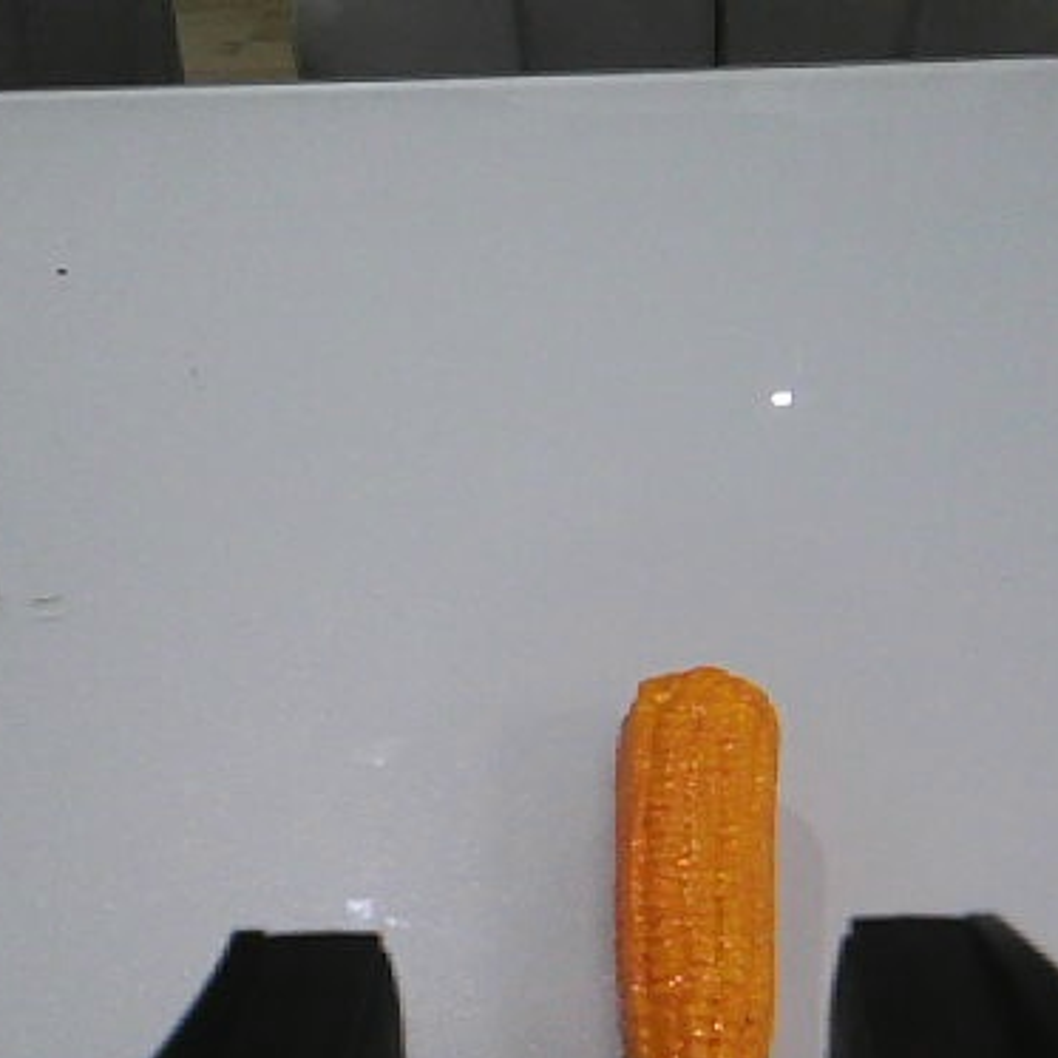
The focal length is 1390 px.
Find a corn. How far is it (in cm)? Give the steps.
Pixel: (696, 750)
Edge pixels: (616, 913), (775, 913)
Apparent span = 775 - 616 = 159 px
Actual span ≈ 4.0 cm
Distance = focal length × actual span / apparent span = 1390 × 4.0 / 159 = 35.0 cm
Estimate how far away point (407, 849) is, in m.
0.41
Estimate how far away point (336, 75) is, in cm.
82.5
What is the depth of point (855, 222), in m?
0.63
